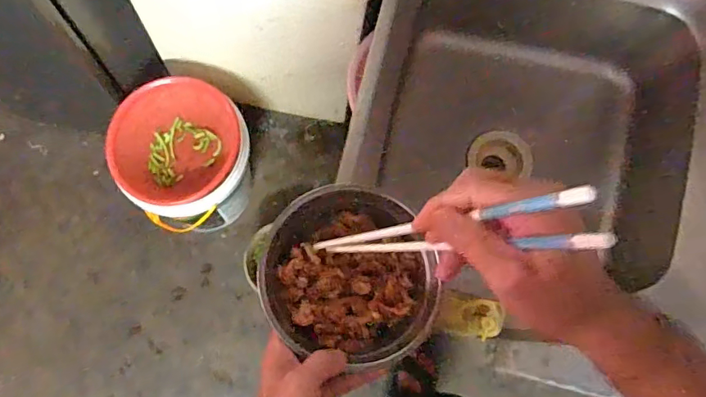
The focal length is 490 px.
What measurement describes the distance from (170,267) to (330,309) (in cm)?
110.9

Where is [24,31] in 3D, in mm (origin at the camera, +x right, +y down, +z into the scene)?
(-1061, -540, 1498)

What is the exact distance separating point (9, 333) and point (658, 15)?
173.0cm

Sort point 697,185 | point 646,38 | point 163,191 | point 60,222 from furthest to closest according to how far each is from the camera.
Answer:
1. point 60,222
2. point 163,191
3. point 646,38
4. point 697,185

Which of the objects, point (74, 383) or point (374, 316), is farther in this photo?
point (74, 383)

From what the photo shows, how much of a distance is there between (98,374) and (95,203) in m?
0.539

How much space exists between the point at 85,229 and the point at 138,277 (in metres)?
0.251

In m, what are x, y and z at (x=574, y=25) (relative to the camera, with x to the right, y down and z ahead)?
(0.344, -0.271, 0.878)

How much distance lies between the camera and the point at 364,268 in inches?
18.60

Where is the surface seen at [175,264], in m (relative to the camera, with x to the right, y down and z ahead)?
(-0.542, 0.202, 1.426)

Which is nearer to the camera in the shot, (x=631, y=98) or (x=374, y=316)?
(x=374, y=316)

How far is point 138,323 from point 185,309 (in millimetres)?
152

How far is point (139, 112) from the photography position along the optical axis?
46.06 inches

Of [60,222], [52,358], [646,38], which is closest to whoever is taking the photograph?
[646,38]

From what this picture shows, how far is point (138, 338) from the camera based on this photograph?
1.374 metres

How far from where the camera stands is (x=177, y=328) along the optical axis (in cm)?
138.3

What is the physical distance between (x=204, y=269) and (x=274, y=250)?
3.432 ft

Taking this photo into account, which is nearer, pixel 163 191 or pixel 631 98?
pixel 631 98

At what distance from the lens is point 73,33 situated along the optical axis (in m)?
0.968

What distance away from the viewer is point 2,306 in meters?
1.377

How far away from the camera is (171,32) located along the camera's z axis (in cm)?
117.3

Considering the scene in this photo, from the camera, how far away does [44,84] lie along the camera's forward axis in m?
1.536

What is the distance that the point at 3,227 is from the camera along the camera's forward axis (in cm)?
146.8
